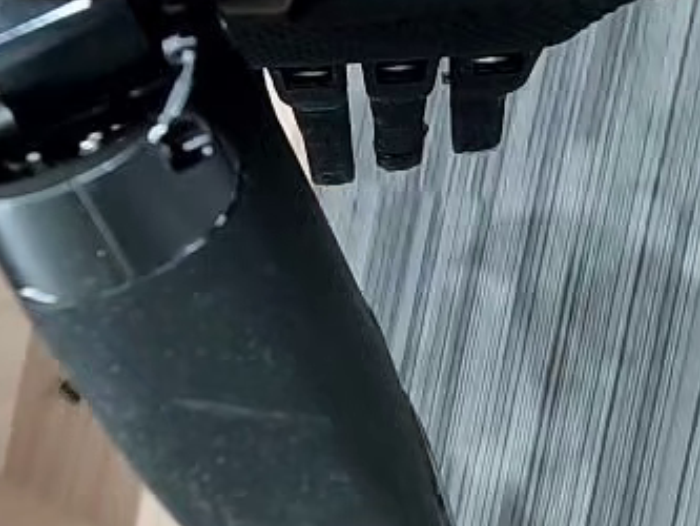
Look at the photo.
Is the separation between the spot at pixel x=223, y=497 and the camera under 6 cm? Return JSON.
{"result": false}

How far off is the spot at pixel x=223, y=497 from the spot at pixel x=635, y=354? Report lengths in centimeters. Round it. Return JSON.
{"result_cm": 57}

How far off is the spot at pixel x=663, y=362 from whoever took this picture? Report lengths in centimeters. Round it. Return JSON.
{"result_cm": 58}

